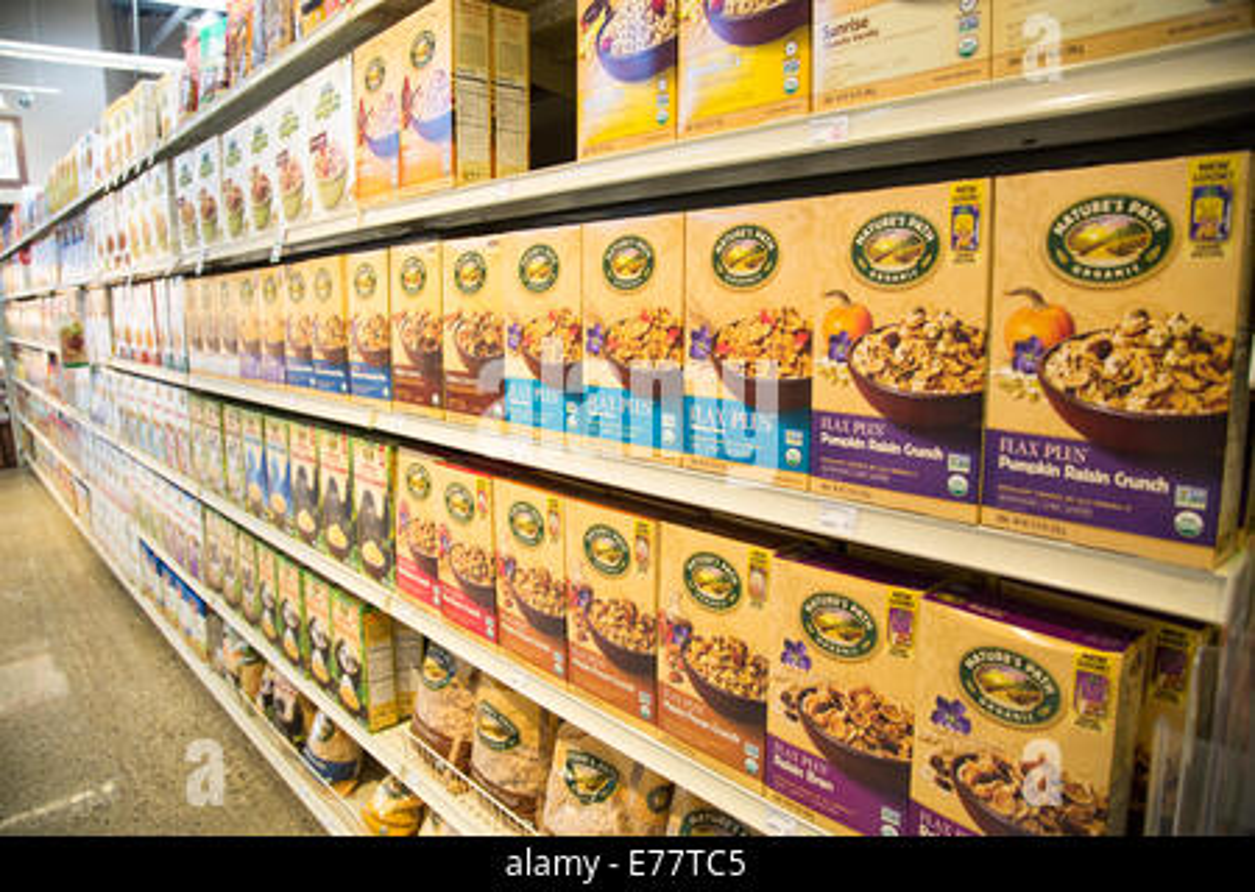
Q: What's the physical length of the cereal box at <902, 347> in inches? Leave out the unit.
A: 9.6
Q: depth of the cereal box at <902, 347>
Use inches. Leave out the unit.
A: 26.5
